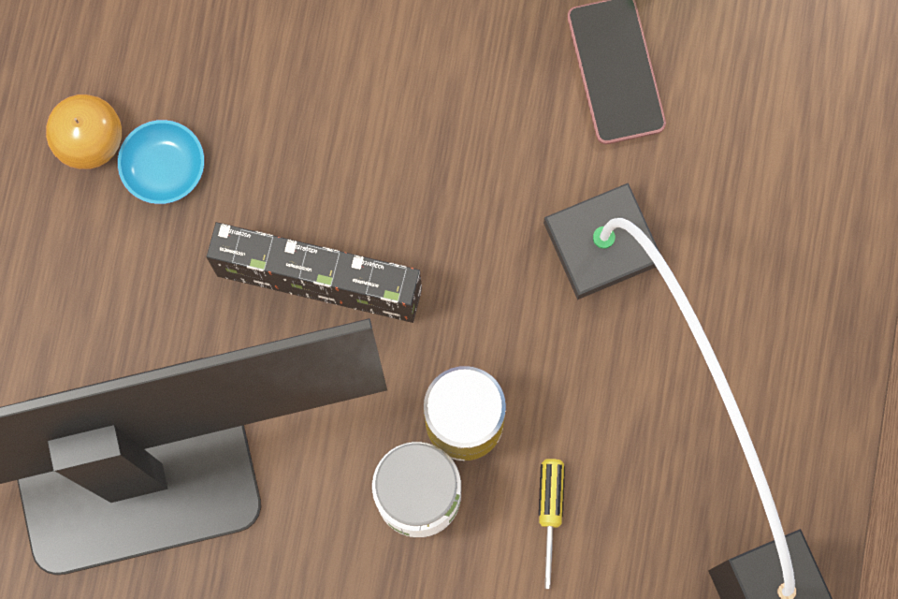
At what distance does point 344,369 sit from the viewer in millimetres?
1659

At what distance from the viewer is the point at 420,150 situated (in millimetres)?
1977

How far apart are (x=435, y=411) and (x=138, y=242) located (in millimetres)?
359

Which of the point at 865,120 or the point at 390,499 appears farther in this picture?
the point at 865,120

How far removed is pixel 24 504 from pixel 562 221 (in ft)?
1.890

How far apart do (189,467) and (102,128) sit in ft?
1.091

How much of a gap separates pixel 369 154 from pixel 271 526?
1.227 feet

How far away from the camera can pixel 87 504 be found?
190.2cm

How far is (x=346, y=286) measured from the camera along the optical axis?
186.0cm

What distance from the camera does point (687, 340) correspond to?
76.32 inches

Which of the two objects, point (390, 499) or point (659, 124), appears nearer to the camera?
point (390, 499)

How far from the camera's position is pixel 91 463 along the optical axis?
1.648m

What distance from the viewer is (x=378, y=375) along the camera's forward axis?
1730mm

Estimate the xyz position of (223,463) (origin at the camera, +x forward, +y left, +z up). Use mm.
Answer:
(1909, 214, -155)

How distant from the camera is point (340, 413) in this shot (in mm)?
1927

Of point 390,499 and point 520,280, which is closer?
point 390,499

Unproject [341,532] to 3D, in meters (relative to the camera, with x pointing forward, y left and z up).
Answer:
(1.905, 0.101, -0.220)

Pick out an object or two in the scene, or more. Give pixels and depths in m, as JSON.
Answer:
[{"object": "can", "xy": [464, 413], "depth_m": 1.815}, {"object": "phone", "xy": [615, 70], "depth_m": 1.983}]
